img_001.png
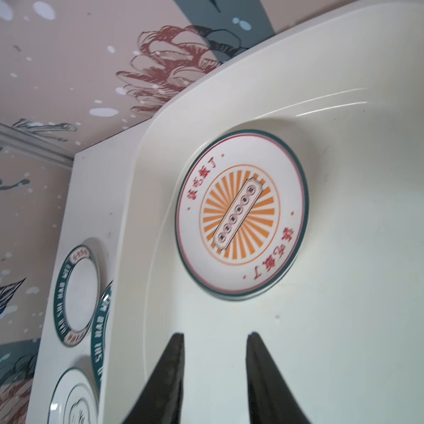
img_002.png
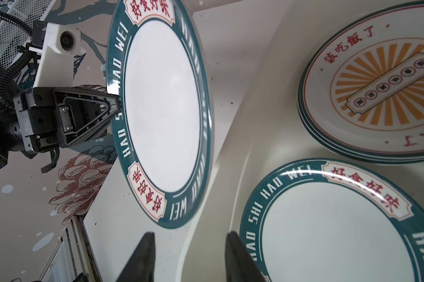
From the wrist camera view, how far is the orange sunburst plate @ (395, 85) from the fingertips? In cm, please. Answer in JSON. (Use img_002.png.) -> {"result_cm": 28.2}
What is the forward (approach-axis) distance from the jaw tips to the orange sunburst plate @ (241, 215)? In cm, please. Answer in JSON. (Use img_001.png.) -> {"result_cm": 18.2}
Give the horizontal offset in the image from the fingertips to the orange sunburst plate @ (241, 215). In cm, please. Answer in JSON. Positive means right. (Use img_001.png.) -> {"right_cm": 3.3}
